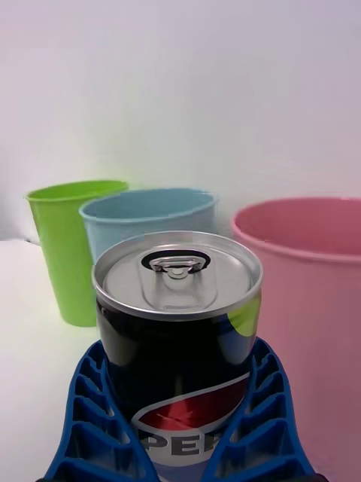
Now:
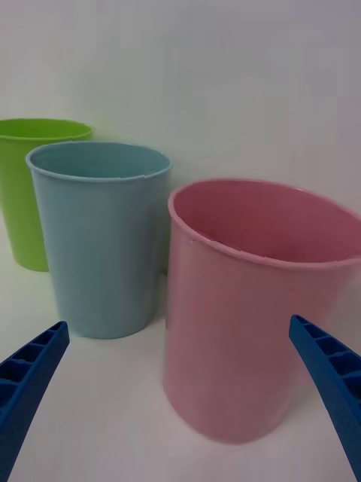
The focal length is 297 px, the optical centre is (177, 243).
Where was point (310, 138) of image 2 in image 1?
[345, 149]
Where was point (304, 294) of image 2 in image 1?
out of view
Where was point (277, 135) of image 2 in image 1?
[311, 153]
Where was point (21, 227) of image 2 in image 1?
[68, 283]
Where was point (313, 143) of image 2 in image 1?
[349, 153]
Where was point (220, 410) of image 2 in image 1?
[321, 441]
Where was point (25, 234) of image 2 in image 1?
[73, 290]
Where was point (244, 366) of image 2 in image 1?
[343, 381]
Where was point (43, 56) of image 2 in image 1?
[71, 128]
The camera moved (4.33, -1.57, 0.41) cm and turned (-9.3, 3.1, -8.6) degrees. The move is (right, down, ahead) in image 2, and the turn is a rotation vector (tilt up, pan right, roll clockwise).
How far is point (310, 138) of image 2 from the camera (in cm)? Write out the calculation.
Match in image 1: (345, 149)
Lens distortion: small
With the camera's turn undone = (345, 149) rotated by (9.3, -3.1, 8.6) degrees = (350, 123)
Parallax in x = 350 - 310 = 40 px
Pixels from centre = 350 - 177 = 173 px
Depth = (focal length * move right - pixels from centre * move ahead) / parallax = (297 * 4.33 - 173 * 0.41) / 40 = (1286.01 - 70.93) / 40 = 1215.08 / 40 = 30.4 cm
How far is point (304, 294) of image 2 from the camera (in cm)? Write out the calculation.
Match in image 1: out of view, so can't triangulate
Depth by eye ~ 19.2 cm
